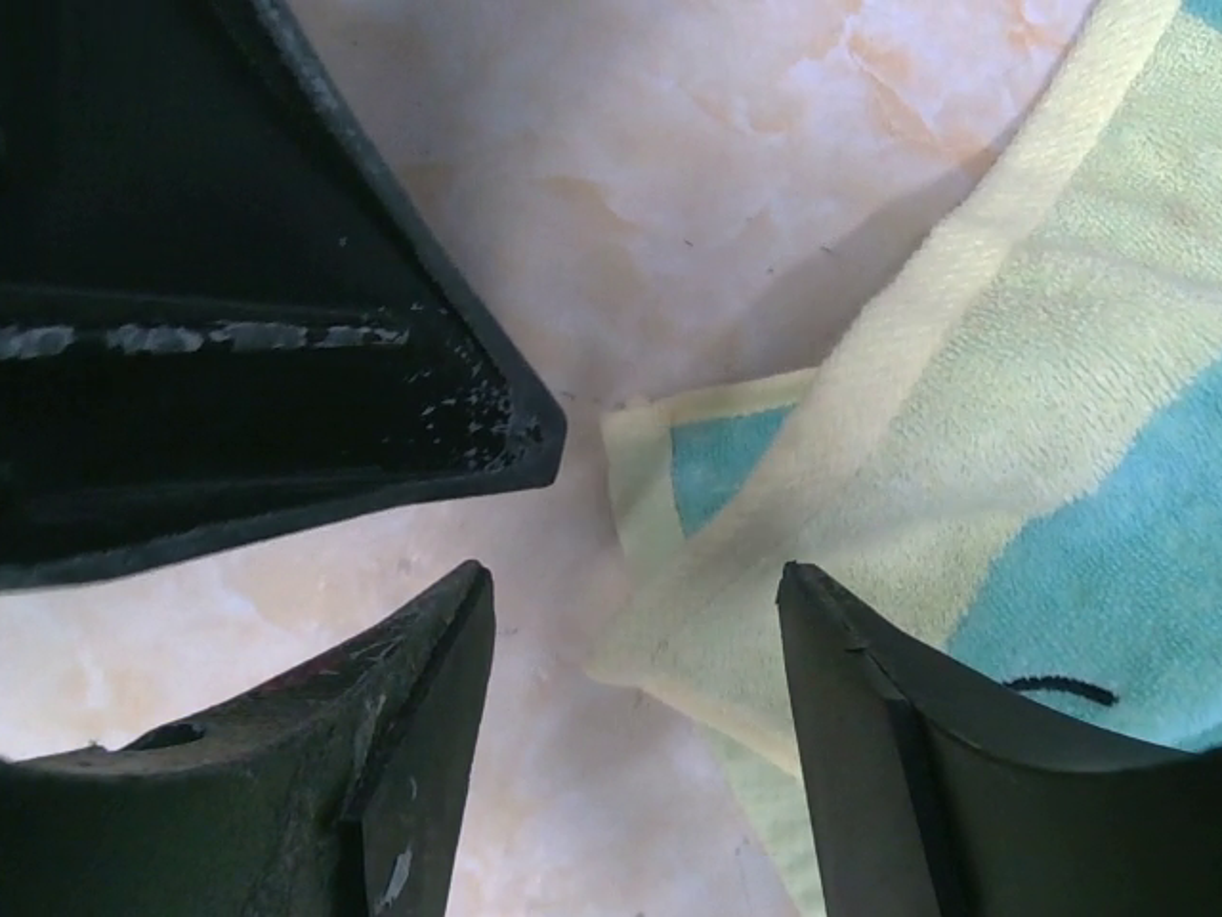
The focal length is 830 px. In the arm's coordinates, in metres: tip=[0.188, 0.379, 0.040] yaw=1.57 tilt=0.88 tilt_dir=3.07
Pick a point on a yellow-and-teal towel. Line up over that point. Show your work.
Yellow-and-teal towel: pixel (1116, 457)
Where the gripper would land: (632, 561)
Offset right in the picture ≈ 0.086 m
Offset up in the picture ≈ 0.022 m
Picture right, in the arm's axes = (cos(yaw), sin(yaw)) = (cos(1.57), sin(1.57)) = (0.001, 1.000)
Picture up, in the arm's axes = (-sin(yaw), cos(yaw)) = (-1.000, 0.001)
Move = offset right × picture right + offset up × picture up = 0.086 × (0.001, 1.000) + 0.022 × (-1.000, 0.001) = (-0.022, 0.086) m
Target = tip + move = (0.188, 0.379) + (-0.022, 0.086) = (0.166, 0.465) m
Length of the move = √((-0.022)² + 0.086²) = 0.089 m
Already lined up (within 0.02 m)? 0.089 ≥ 0.02, so no
